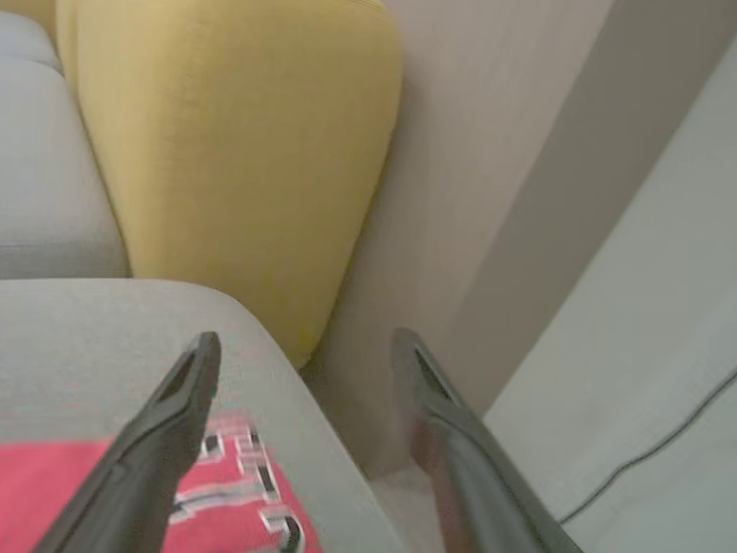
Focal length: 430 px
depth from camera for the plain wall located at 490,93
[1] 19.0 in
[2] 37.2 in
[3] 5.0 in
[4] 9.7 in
1

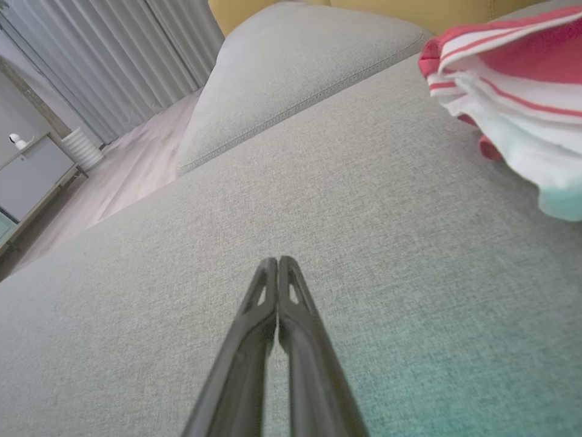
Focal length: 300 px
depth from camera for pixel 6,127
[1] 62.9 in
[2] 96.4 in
2

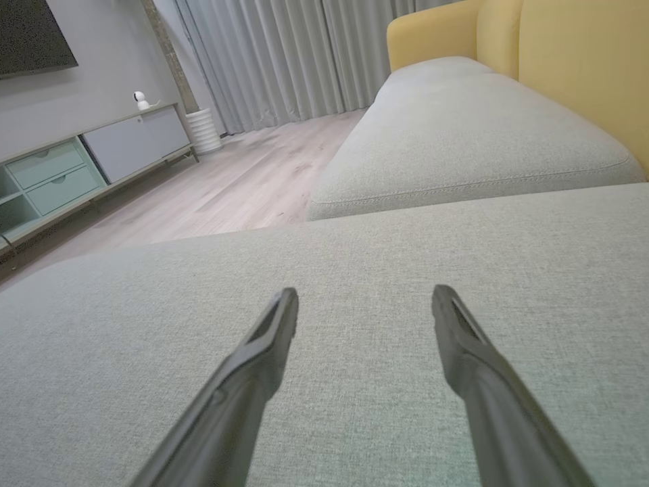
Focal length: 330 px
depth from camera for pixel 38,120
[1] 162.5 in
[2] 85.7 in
2

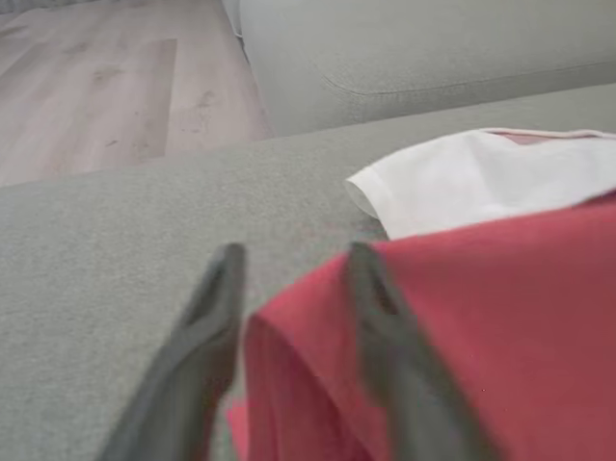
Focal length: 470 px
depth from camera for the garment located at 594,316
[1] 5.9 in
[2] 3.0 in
1

